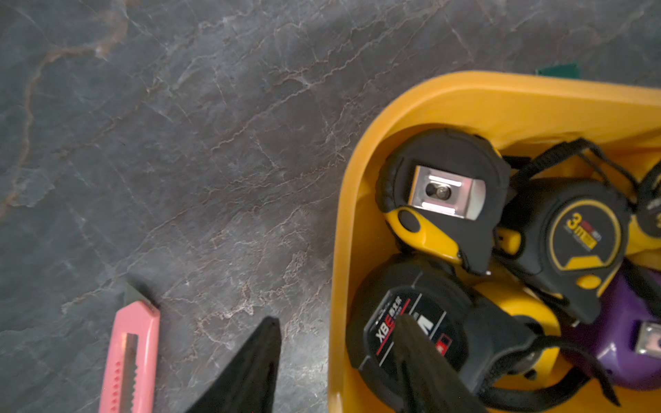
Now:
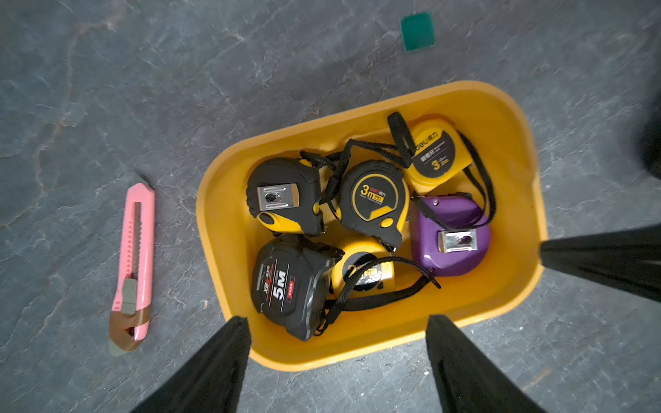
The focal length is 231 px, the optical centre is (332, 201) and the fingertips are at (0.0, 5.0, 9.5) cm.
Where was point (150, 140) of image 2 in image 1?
[156, 232]
